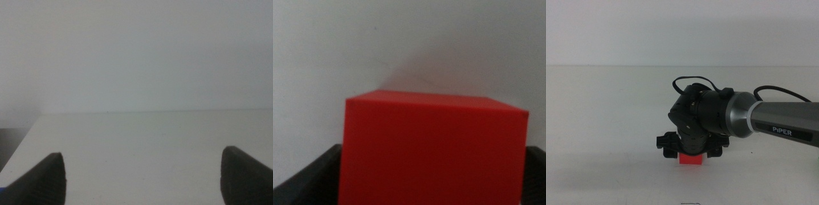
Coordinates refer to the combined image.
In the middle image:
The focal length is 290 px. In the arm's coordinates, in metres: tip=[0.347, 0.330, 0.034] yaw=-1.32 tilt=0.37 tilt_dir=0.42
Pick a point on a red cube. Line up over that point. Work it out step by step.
Red cube: pixel (434, 147)
Spot straight below the gripper: (434, 166)
Gap right in the picture ≈ 0.000 m
Gap up in the picture ≈ 0.012 m
Picture right, in the arm's axes = (cos(yaw), sin(yaw)) = (cos(-1.32), sin(-1.32)) = (0.248, -0.969)
Picture up, in the arm's axes = (-sin(yaw), cos(yaw)) = (0.969, 0.248)
Move = gap right · picture right + gap up · picture up = 0.000 · (0.248, -0.969) + 0.012 · (0.969, 0.248) = (0.012, 0.003) m
Goal = tip + move = (0.347, 0.330) + (0.012, 0.003) = (0.359, 0.333) m
Length of the move = √(0.012² + 0.003²) = 0.012 m
Already lined up (within 0.02 m)? 0.012 < 0.02, so yes
